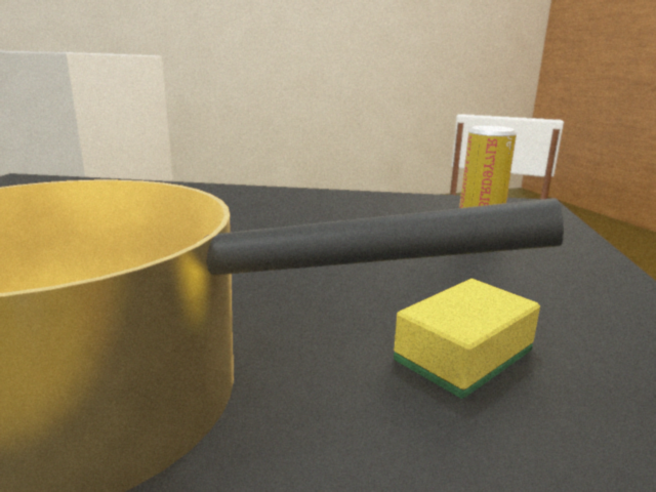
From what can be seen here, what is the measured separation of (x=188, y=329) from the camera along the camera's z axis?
0.809 feet

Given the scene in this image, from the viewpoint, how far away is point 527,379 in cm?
33.7

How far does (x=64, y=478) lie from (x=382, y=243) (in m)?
0.181

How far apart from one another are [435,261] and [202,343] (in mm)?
332

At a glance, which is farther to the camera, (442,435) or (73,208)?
(73,208)

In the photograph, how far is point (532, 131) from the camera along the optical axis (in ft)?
6.623

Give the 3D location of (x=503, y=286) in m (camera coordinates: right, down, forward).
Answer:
(0.171, 0.039, 0.479)

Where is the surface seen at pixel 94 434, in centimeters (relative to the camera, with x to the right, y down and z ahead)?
(-10.6, 8.6, 22.3)

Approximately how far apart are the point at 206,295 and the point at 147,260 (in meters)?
0.150

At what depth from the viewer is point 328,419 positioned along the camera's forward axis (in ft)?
0.967

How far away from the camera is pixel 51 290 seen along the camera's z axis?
0.193 meters

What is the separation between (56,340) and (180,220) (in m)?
0.170

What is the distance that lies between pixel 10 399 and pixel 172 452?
8.7 cm

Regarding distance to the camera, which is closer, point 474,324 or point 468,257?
point 474,324

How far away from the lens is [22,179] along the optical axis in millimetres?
851

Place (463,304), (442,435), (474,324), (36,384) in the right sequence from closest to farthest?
1. (36,384)
2. (442,435)
3. (474,324)
4. (463,304)

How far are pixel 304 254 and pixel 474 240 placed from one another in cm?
7.9

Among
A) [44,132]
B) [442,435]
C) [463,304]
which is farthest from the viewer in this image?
[44,132]

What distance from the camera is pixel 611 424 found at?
0.296 m

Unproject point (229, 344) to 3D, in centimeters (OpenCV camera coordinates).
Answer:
(-6.0, 6.0, 30.0)

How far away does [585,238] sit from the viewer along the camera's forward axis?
620mm

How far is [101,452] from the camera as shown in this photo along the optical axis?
0.229 meters

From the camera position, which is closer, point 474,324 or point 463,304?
point 474,324
